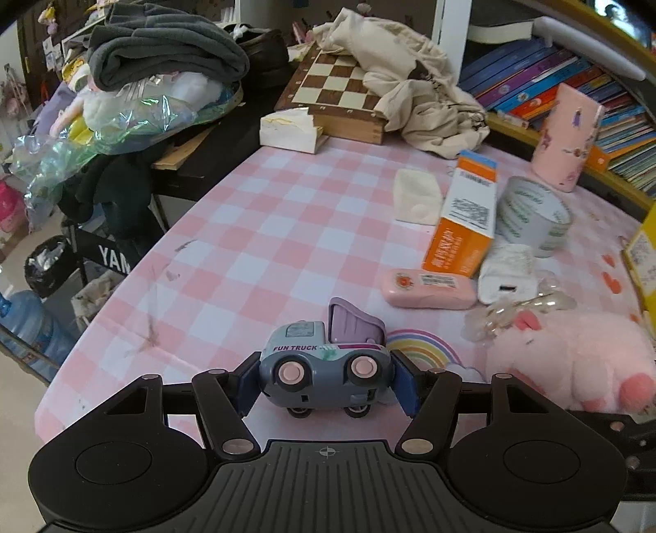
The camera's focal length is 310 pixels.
- What's the depth of point (x=449, y=37) in this frame?
- 32.4 centimetres.
- Where in the image can you see a pig? Don't guess: give missing if it isn't shown.
- (x=574, y=361)
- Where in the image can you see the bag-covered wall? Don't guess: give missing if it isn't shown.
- missing
- what depth is the pink checked tablecloth seen at (x=254, y=230) at
Don't guess: give missing if it isn't shown.
- 25.4 centimetres.
